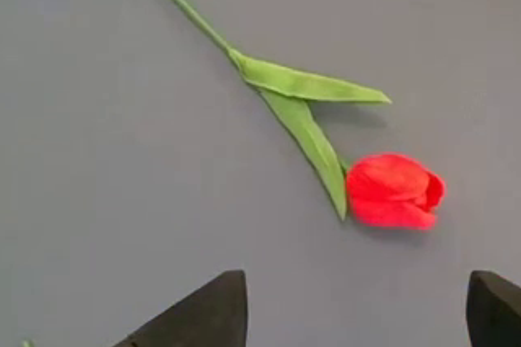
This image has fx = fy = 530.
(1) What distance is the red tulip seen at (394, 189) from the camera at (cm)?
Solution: Maybe 24.4 cm.
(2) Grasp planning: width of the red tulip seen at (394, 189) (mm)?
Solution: 45 mm, roughly.
